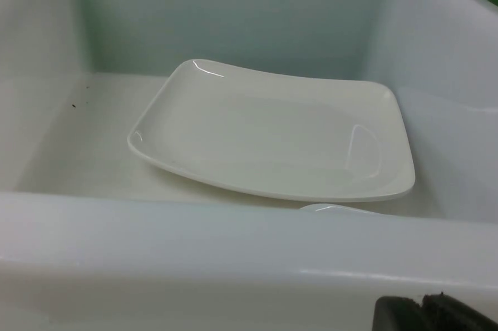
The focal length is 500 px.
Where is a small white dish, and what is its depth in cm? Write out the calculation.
Pixel: (281, 136)
Opposite edges: (142, 116), (410, 151)
Size in the image = √((410 - 142)² + (151 - 116)²) = 270 px
Actual size ≈ 24.7 cm
Distance = focal length × actual size / size in the image = 500 × 24.7 / 270 = 45.7 cm
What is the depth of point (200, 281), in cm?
12.8
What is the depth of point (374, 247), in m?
0.136
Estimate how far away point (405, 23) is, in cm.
50.1
